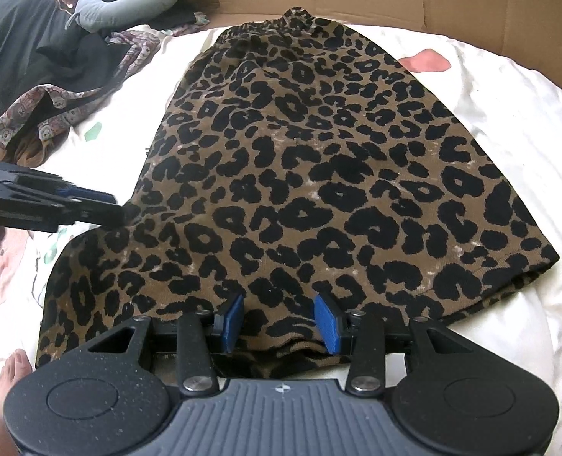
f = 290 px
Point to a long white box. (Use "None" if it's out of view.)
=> None
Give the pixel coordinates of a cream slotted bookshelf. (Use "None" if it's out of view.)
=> None
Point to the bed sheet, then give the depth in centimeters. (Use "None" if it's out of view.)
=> (497, 90), 20.5 centimetres
